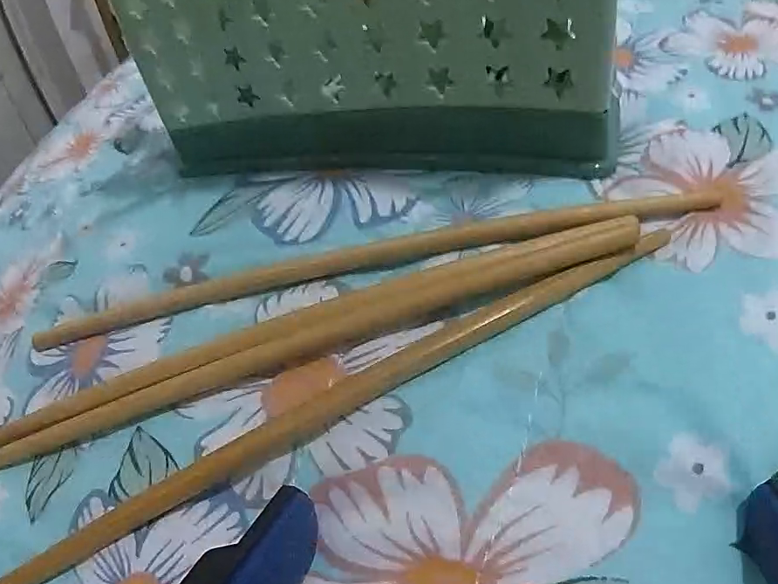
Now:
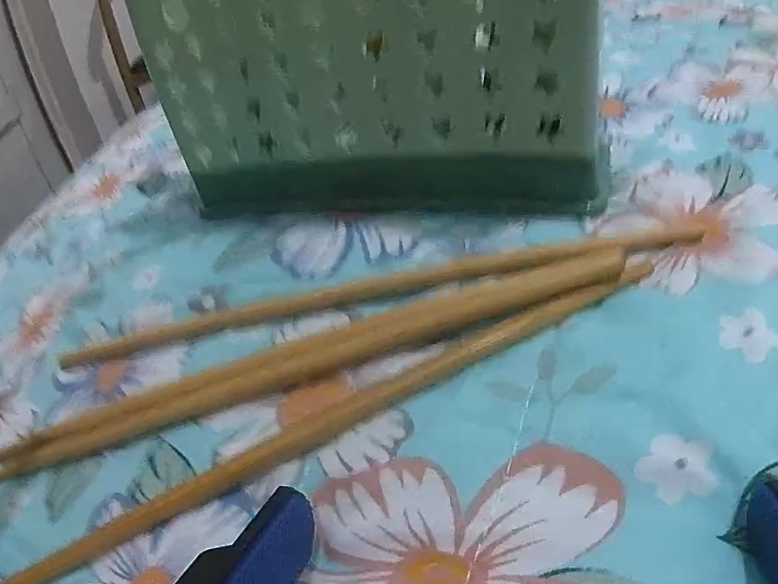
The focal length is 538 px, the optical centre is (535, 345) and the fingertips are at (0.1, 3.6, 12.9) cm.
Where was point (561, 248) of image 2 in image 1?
[569, 214]
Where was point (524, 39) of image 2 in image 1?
out of view
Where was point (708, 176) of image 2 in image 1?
[725, 138]
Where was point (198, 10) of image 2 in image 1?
out of view
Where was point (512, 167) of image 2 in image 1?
[516, 122]
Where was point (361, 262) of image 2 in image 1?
[350, 226]
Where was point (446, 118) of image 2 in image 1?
[444, 69]
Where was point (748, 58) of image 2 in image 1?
[764, 12]
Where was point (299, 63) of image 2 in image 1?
[282, 10]
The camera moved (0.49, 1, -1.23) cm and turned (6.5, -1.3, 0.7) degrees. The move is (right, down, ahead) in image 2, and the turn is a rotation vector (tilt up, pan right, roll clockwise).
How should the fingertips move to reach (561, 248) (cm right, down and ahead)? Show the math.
Match in image 1: (569, 214)
Lens distortion: small
Corrected for the turn = (569, 214) rotated by (-6.5, 1.3, -0.7) degrees = (579, 277)
Shift in y = 277 - 248 = 29 px
Pixels from centre = 277 - 345 = -68 px
Depth = (focal length * move down - pixels from centre * move ahead) / shift = (538 * 1 - (-68) * (-1.23)) / 29 = (538 - 83.64) / 29 = 454.36 / 29 = 15.7 cm
Right of the camera = (x - centre x) * depth / focal length = (561 - 535) * 15.7 / 538 = 0.8 cm
Down from the camera = (y - centre y) * depth / focal length = (248 - 345) * 15.7 / 538 = -2.8 cm
Offset = (right, down, depth) - fingertips = (0.8, -2.8, 15.7) - (0.1, 3.6, 12.9) = (0.7, -6.4, 2.8) cm
Is that point where the fingertips would close? no
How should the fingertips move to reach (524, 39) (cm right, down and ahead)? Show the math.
Match in image 1: out of view, so can't triangulate
Depth: about 14.3 cm
Right of the camera: about -0.3 cm
Down from the camera: about -9.2 cm
Offset = (right, down, depth) - fingertips = (-0.3, -9.2, 14.3) - (0.1, 3.6, 12.9) = (-0.4, -12.8, 1.4) cm
Is that point where the fingertips would close? no
